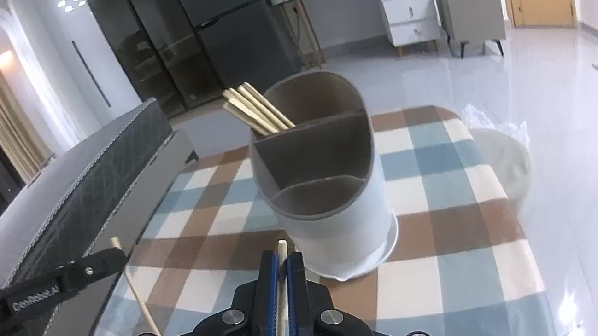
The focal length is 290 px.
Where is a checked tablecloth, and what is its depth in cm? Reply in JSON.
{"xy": [459, 245], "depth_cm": 24.5}
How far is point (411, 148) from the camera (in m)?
0.386
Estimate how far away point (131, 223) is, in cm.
89.6
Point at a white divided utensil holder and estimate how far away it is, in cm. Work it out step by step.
Position in the image: (335, 199)
Endpoints: (261, 192), (380, 162)
Apparent size = √((380 − 261)² + (192 − 162)²) = 123 px
Actual size ≈ 10.2 cm
Depth = focal length × actual size ÷ apparent size = 290 × 10.2 ÷ 123 = 24.0 cm
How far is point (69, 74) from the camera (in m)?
2.007
